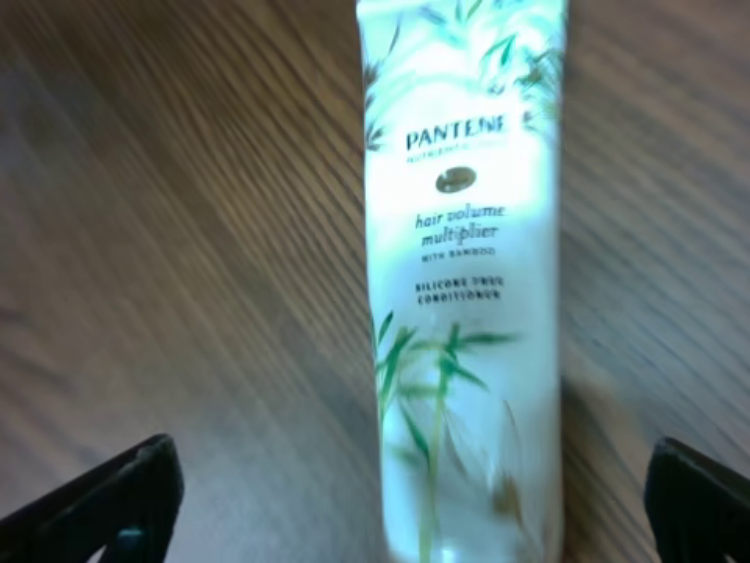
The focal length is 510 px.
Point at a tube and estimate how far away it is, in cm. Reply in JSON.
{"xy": [463, 55], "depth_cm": 15.9}
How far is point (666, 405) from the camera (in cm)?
16.0
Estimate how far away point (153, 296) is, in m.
0.199
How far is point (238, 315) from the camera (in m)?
0.192
